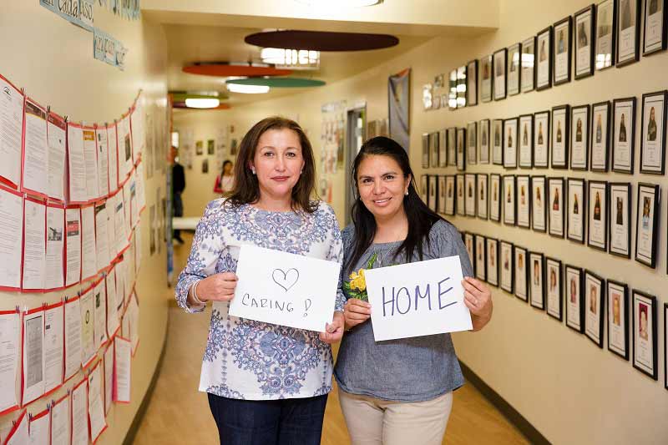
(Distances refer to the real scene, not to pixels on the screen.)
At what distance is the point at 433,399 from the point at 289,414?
44 cm

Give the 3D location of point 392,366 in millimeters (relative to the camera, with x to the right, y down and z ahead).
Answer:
(176, 435, 2309)

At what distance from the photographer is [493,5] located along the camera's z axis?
5191 millimetres

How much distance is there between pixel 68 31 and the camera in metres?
2.81

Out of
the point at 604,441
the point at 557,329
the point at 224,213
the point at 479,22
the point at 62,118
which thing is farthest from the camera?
the point at 479,22

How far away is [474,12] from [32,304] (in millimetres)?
3800

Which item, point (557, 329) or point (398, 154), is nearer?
point (398, 154)

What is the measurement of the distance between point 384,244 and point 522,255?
255 centimetres

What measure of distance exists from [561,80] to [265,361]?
2.64 meters

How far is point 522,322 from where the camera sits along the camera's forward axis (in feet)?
15.7

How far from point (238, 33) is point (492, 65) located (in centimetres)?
324

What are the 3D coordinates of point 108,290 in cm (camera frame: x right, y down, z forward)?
(-102, 31, 345)

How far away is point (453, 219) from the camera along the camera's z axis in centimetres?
650

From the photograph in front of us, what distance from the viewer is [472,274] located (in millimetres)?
2312

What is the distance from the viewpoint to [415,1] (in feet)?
16.5

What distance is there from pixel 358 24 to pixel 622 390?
2.91 m

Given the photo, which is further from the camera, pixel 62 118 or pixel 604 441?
pixel 604 441

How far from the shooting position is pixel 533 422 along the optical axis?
4.54 m

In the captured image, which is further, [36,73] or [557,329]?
[557,329]

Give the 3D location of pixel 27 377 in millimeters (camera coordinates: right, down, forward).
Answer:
(-922, 468, 2297)

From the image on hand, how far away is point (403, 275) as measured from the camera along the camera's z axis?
7.47 feet

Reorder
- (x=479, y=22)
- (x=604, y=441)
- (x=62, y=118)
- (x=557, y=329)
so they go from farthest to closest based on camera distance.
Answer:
(x=479, y=22)
(x=557, y=329)
(x=604, y=441)
(x=62, y=118)

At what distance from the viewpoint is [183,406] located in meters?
5.36
